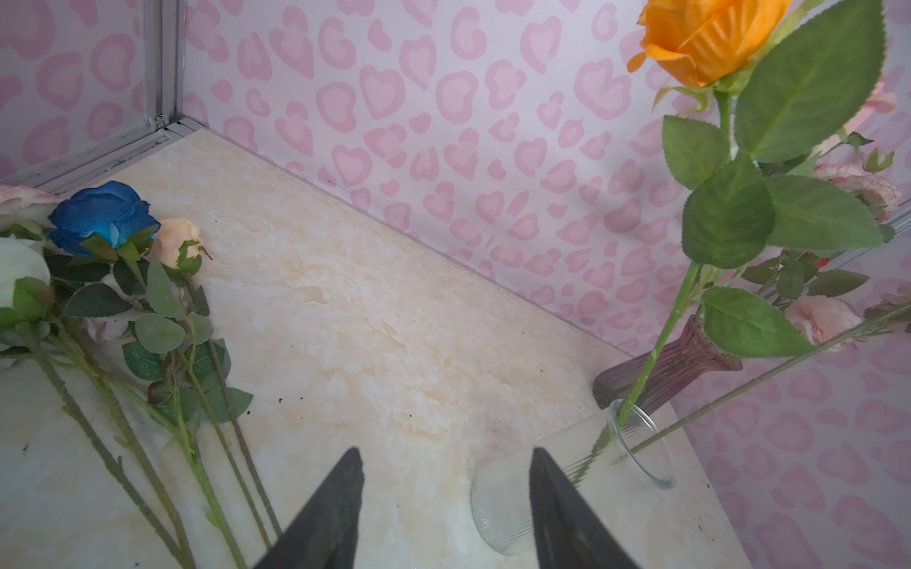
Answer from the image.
need to line the fingers up with the blue rose at pixel <106, 210>, which way, left or right? Answer in a sentence.
=> Relative to the end effector, the blue rose at pixel <106, 210> falls on the left.
What's the vertical misalignment between the gripper heading and the orange rose at pixel <703, 36>, seen in the wrist cam (cm)? Answer in a sentence.
=> To bring the jaws onto the orange rose at pixel <703, 36> vertically in the wrist view, the gripper should travel 11.7 centimeters up.
Does the orange rose at pixel <703, 36> lie left or right of the jaws? Answer in a sentence.
=> The orange rose at pixel <703, 36> lies to the gripper's right.
Up or down in my own frame, to aim at the blue rose at pixel <106, 210>? Answer in a sentence.
=> Per the wrist feed, pointing the jaws at the blue rose at pixel <106, 210> needs a move up.
Would the hand remain short of the orange rose at pixel <703, 36> following a 7 centimeters forward move along its axis? Write 1 for yes and 0 for no.
=> 1
How much should the claw move across and up or down to aim at the stem at pixel <140, 504> (cm)? Answer in a sentence.
=> In the plane normal to the approach direction, the tool must move to align with the stem at pixel <140, 504> by 21.9 centimeters to the left and 15.1 centimeters down.
